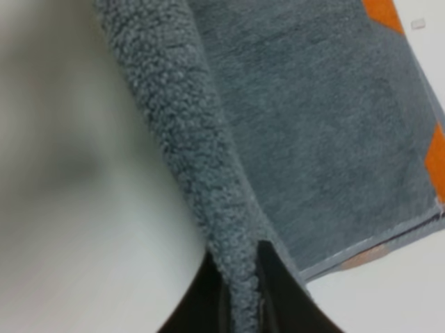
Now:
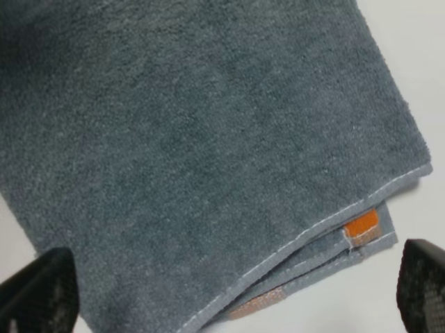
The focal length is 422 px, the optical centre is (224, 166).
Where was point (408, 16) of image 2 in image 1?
out of view
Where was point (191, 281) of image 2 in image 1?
[311, 234]
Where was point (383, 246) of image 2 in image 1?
out of view
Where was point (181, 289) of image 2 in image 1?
[304, 240]
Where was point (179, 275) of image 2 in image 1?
[302, 228]
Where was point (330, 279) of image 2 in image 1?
[425, 240]
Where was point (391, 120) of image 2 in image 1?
out of view
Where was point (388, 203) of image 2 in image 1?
out of view
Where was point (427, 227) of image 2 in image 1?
out of view
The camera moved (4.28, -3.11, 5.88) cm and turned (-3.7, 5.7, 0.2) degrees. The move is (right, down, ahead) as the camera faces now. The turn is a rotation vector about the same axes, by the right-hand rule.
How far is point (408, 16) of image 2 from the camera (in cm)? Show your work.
In image 1: out of view, so can't triangulate
Depth: about 22.1 cm
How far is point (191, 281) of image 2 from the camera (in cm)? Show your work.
In image 1: (311, 234)
Lens distortion: small
Corrected for the turn = (311, 234) rotated by (3.7, -5.7, -0.2) degrees = (268, 205)
Disparity in x = 268 - 191 = 77 px
Pixels from centre = 268 - 224 = 44 px
Depth = (focal length * move right - pixels from centre * move ahead) / disparity = (422 * 4.28 - 44 * 5.88) / 77 = (1806.16 - 258.72) / 77 = 1547.44 / 77 = 20.1 cm
